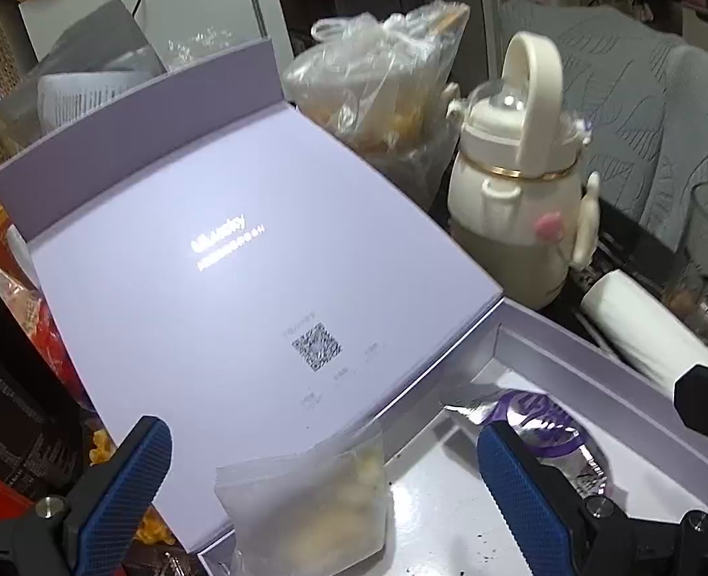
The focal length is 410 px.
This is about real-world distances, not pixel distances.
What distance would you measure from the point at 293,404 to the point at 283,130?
7.68 inches

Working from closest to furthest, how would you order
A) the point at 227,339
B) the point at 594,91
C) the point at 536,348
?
1. the point at 227,339
2. the point at 536,348
3. the point at 594,91

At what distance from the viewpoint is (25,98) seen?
0.959ft

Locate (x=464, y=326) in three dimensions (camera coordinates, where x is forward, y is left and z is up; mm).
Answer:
(223, -62, -21)

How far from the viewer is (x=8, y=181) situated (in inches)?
7.02

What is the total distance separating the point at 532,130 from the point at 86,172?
0.892 feet

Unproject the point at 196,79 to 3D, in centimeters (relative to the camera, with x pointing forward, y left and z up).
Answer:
(24.0, 10.5, 14.5)

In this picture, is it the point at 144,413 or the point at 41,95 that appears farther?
the point at 41,95

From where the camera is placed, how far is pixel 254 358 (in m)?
0.195

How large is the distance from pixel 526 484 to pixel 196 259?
0.646ft

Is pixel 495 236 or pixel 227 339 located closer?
pixel 227 339

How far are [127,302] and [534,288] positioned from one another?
259mm

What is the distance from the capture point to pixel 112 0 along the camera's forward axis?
10.43 inches

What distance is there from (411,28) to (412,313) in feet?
0.839

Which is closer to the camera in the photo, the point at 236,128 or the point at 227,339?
the point at 227,339

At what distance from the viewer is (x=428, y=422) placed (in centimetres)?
23.9

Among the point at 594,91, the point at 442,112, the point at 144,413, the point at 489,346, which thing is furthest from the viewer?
the point at 594,91

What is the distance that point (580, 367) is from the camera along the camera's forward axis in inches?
8.33

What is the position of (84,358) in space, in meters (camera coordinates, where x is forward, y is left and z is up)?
(0.179, 0.141, -0.036)

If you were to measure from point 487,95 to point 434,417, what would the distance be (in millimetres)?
203

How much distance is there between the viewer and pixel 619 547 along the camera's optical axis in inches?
2.11

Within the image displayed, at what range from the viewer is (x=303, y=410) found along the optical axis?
0.186 meters

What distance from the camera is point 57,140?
192 millimetres
